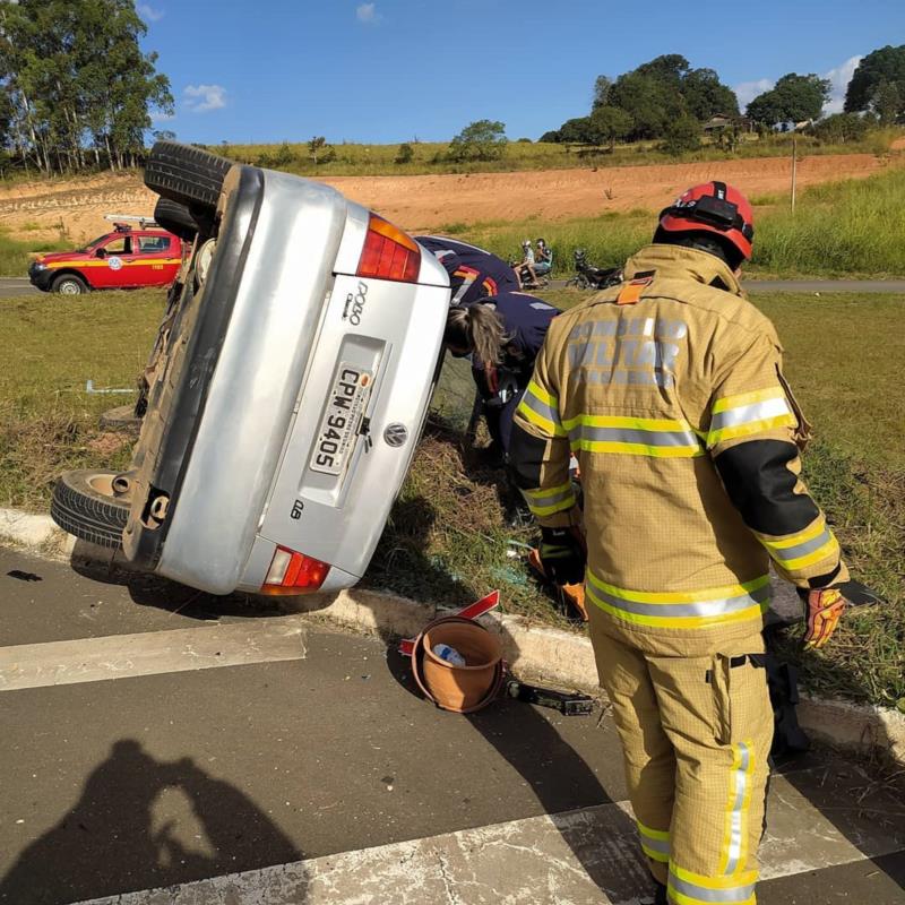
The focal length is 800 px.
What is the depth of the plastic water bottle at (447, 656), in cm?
345.1
